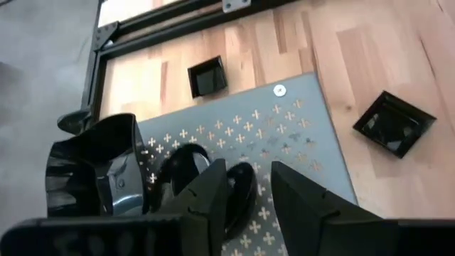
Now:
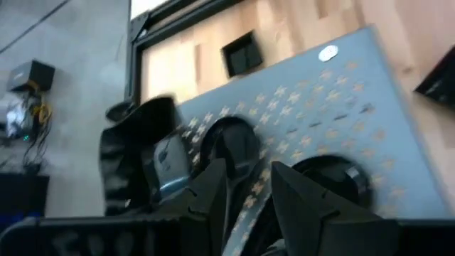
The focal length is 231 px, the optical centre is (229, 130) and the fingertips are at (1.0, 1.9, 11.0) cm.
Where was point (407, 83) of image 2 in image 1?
[346, 121]
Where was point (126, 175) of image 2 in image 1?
[75, 192]
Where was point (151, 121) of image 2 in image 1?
[109, 137]
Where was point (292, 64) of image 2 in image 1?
[250, 96]
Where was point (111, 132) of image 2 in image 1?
[63, 145]
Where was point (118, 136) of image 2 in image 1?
[71, 150]
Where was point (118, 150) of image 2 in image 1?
[68, 164]
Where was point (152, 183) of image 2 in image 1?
[104, 199]
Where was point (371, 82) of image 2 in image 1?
[313, 120]
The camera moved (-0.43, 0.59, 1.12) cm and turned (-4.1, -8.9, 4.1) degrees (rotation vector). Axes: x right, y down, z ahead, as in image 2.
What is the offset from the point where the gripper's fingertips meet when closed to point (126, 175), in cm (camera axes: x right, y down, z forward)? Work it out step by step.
Match in image 1: (75, 192)
Lens distortion: small
Without the rotation = (75, 192) rotated by (4.1, 8.9, -4.1) degrees = (128, 179)
Disparity in y = 179 - 175 = 4 px, too small to triangulate
Depth by eye: about 19.0 cm
Right of the camera = (x - centre x) * depth / focal length = (126 - 229) * 19.0 / 231 = -8.5 cm
Down from the camera = (y - centre y) * depth / focal length = (175 - 130) * 19.0 / 231 = 3.7 cm
From the fingertips = (right, down, depth) - fingertips = (-8.5, 3.7, 19.0) - (1.0, 1.9, 11.0) = (-9.5, 1.8, 8.0) cm
Between the fingers? no
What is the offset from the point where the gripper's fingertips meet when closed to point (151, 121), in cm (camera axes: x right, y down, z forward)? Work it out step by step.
Match in image 1: (109, 137)
Lens distortion: small
Without the rotation = (109, 137) rotated by (4.1, 8.9, -4.1) degrees = (152, 127)
Disparity in y = 127 - 121 = 6 px, too small to triangulate
Depth by eye: about 19.7 cm
Right of the camera = (x - centre x) * depth / focal length = (151 - 229) * 19.7 / 231 = -6.7 cm
Down from the camera = (y - centre y) * depth / focal length = (121 - 130) * 19.7 / 231 = -0.8 cm
From the fingertips = (right, down, depth) - fingertips = (-6.7, -0.8, 19.7) - (1.0, 1.9, 11.0) = (-7.7, -2.7, 8.7) cm
Between the fingers? no
